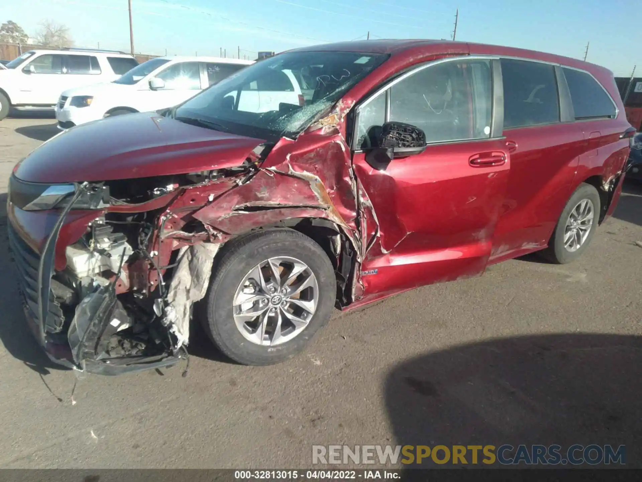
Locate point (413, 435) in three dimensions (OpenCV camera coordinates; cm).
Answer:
(49, 103, 252)

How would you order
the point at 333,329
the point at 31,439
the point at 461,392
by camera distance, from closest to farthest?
the point at 31,439 → the point at 461,392 → the point at 333,329

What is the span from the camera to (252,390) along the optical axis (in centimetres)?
277

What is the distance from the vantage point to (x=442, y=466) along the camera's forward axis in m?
2.37

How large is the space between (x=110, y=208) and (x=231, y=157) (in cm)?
68

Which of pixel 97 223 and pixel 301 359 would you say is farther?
pixel 301 359

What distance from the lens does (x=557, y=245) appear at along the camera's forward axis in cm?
455

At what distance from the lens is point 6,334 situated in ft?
10.2

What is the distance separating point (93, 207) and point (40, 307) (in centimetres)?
56

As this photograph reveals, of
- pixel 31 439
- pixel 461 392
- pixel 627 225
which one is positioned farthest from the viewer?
pixel 627 225

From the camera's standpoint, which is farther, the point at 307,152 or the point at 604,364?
the point at 604,364

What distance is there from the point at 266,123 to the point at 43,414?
2130mm

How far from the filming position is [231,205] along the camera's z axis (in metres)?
2.56

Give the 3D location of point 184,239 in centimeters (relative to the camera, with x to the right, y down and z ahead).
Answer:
(-72, -1, 251)

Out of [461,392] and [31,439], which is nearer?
[31,439]

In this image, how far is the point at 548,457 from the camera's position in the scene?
246 cm

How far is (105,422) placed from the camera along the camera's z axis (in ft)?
8.12

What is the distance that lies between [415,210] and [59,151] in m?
2.27

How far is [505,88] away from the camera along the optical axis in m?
3.64

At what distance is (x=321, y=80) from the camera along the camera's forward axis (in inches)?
130

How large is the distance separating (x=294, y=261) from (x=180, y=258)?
2.22 feet

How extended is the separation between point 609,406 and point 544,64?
2.80m

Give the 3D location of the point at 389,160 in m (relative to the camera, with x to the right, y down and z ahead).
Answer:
(0.43, -0.50, 2.96)
